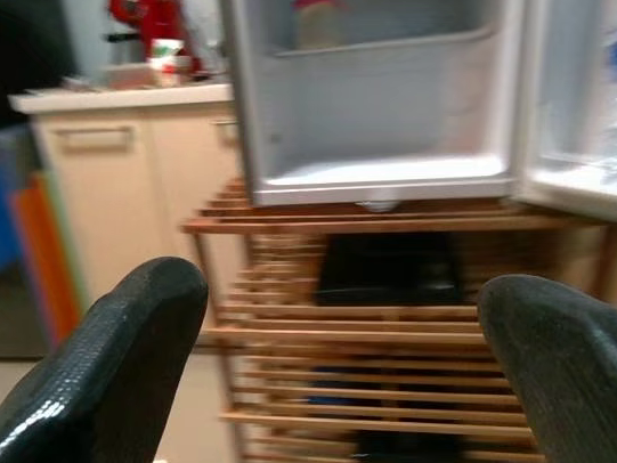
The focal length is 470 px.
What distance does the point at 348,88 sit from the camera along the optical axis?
2.662 ft

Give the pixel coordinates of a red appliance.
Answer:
(144,17)

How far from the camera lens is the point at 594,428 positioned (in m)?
0.065

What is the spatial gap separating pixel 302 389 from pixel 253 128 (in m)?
0.483

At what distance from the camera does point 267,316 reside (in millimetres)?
794

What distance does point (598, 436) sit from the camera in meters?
0.065

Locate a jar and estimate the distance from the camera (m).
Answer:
[317,22], 0.699 m

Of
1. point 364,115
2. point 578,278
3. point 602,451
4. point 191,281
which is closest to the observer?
point 602,451

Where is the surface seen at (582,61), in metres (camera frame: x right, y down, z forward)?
(0.285, -0.178, 0.479)

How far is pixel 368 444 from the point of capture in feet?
2.918

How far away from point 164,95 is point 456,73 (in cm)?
65.5

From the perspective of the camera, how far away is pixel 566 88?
19.04 inches

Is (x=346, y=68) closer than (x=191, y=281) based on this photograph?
No

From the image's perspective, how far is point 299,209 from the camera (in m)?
0.705

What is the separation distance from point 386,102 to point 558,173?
386mm

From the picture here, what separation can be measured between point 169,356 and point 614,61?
490 mm

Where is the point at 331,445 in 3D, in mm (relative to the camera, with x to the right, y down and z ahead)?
(45, 425, 900)

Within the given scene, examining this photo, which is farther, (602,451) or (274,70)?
(274,70)

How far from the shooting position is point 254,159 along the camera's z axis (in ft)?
2.225
